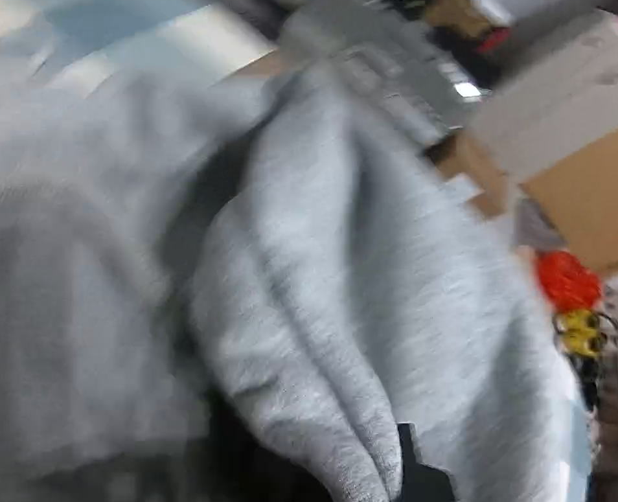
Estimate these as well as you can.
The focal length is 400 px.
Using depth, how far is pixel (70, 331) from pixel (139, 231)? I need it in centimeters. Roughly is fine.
4 centimeters
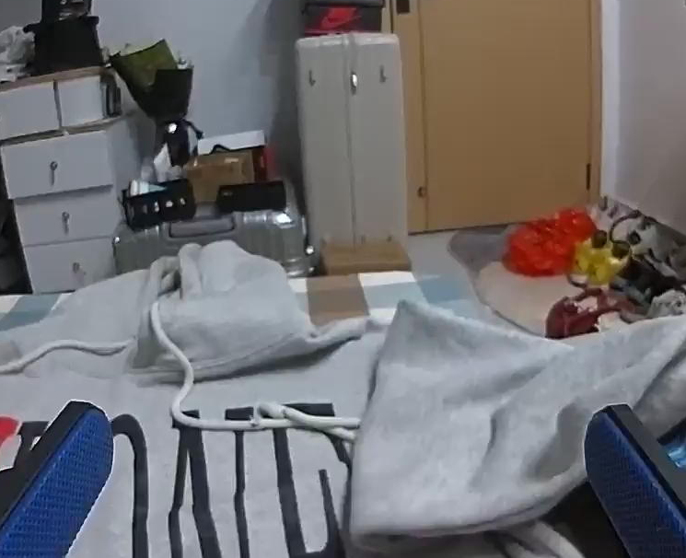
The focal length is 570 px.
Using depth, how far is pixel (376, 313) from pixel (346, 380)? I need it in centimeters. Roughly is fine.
13 centimeters
